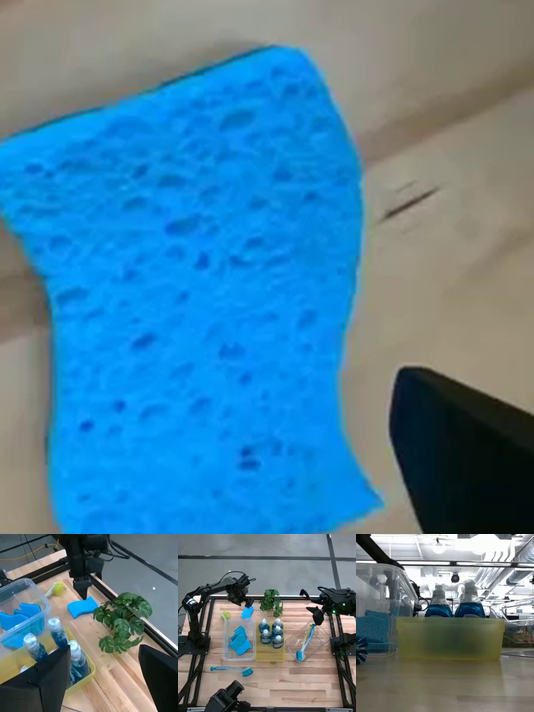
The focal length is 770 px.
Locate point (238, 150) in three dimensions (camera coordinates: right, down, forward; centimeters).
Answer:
(-0.5, -2.0, 13.7)

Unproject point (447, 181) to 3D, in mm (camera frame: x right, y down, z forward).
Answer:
(37, -18, 177)

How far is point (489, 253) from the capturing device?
18.8 centimetres

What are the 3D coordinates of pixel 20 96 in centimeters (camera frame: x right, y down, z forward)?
(-4.4, -3.1, 13.3)

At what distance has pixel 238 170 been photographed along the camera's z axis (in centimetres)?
13.8

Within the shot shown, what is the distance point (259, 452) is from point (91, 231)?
0.060 metres

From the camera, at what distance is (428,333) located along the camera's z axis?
189 millimetres

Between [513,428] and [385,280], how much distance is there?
0.087 metres

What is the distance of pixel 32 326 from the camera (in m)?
0.148

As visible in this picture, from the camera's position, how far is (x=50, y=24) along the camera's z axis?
0.131 m

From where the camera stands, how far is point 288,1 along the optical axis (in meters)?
0.149

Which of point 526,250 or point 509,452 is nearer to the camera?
point 509,452

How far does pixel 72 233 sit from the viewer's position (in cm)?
12.8

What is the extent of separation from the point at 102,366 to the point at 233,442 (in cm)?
3.3

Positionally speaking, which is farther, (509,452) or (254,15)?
(254,15)

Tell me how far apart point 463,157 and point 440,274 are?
0.086 feet

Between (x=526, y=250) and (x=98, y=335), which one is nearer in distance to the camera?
(x=98, y=335)

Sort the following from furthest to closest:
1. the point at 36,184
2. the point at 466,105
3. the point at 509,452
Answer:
1. the point at 466,105
2. the point at 36,184
3. the point at 509,452

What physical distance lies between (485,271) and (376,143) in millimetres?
44

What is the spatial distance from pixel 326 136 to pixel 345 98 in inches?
0.74

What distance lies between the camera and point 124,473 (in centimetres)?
14.7

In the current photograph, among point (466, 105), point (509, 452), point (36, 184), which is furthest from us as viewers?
point (466, 105)

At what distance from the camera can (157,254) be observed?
13.6 centimetres
